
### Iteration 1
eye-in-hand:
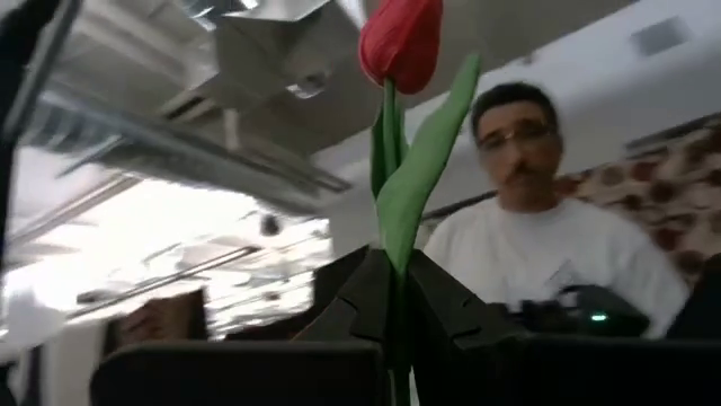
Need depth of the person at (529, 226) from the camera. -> That's 0.78 metres.
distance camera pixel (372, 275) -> Roughly 0.08 metres from the viewpoint.
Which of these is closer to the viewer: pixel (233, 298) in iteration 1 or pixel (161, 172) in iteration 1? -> Pixel (161, 172) in iteration 1 sits closer.
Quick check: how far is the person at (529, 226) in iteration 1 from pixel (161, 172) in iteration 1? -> roughly 2.81 metres

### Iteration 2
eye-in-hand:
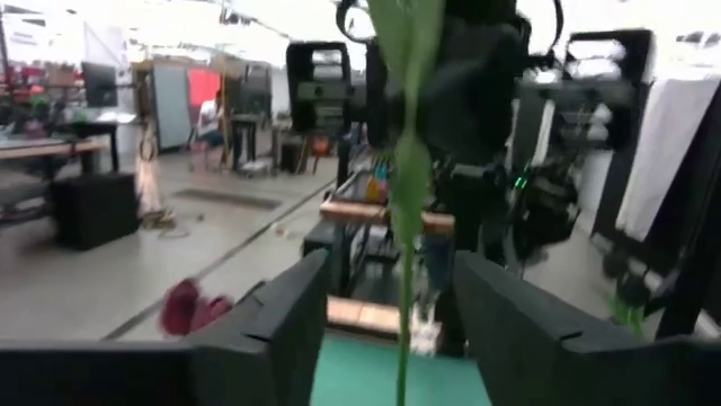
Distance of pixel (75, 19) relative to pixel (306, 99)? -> Estimated: 5.01 metres.
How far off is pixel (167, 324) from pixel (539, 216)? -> Roughly 1.78 metres in a straight line.
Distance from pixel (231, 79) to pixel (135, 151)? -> About 1.83 metres apart.
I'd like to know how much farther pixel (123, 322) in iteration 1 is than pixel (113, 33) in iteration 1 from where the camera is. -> Depth difference is 0.77 metres.
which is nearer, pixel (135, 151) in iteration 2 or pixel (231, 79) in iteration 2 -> Pixel (135, 151) in iteration 2 is nearer the lens.
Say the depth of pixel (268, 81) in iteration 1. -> Pixel (268, 81) in iteration 1 sits about 2.22 metres away.
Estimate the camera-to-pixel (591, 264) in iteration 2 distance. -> Roughly 3.39 metres from the viewpoint.
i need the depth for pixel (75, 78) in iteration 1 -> 2.26 metres, roughly.
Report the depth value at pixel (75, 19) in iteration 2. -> About 3.78 metres.
